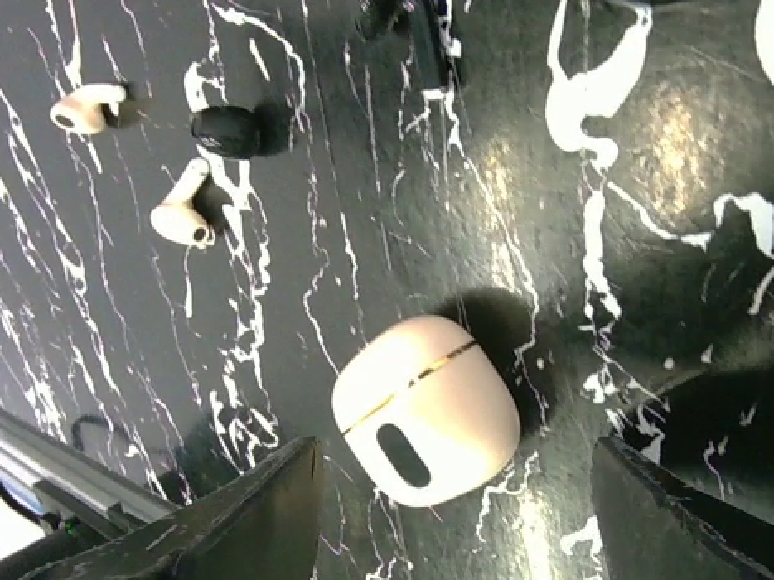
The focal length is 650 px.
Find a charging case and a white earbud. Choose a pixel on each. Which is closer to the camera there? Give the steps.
Charging case: at (426, 416), depth: about 14.9 cm
White earbud: at (77, 113), depth: about 22.4 cm
Depths: 14.9 < 22.4
Answer: charging case
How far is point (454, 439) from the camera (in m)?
0.151
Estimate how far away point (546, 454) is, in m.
0.164
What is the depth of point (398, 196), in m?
0.162
